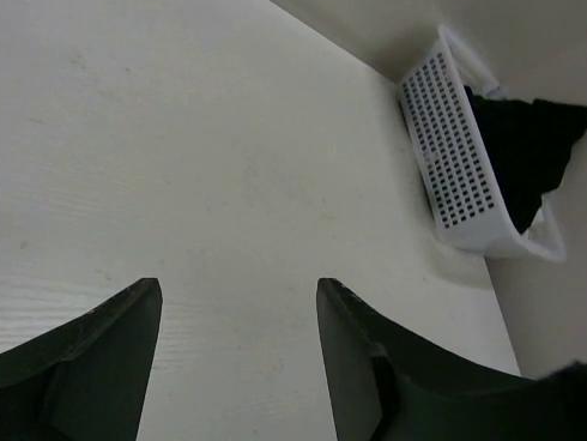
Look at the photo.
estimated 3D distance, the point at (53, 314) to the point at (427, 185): 0.568 m
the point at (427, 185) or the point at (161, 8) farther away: The point at (427, 185)
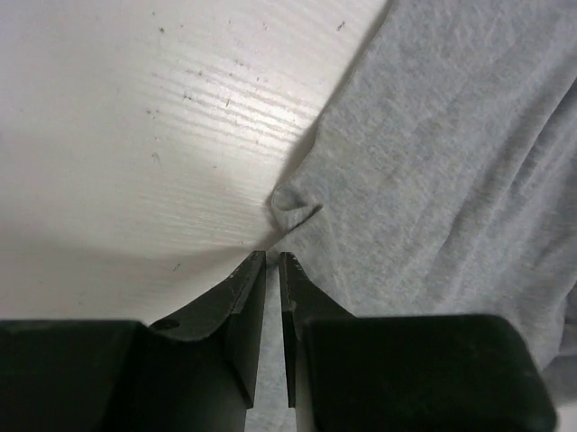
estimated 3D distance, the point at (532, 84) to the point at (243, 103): 0.180 m
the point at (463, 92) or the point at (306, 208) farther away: The point at (463, 92)
